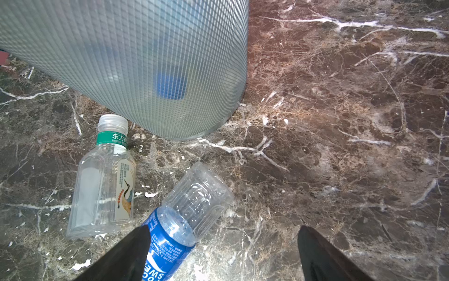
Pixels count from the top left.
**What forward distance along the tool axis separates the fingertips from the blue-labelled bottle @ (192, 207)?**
Projected onto the approach axis, the distance from the fingertips to the blue-labelled bottle @ (192, 207) comes to 2.5 in.

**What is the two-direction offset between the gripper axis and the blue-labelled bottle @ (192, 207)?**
The sideways and vertical offset from the gripper's axis to the blue-labelled bottle @ (192, 207) is 1.2 in to the left and 1.8 in down.

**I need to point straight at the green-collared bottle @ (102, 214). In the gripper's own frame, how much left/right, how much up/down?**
To center the green-collared bottle @ (102, 214) on the tool axis, the gripper moves 5.7 in to the left and 2.6 in down.

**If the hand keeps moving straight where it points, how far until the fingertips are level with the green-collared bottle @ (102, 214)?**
The approach-axis offset between the TCP and the green-collared bottle @ (102, 214) is 2.9 in.

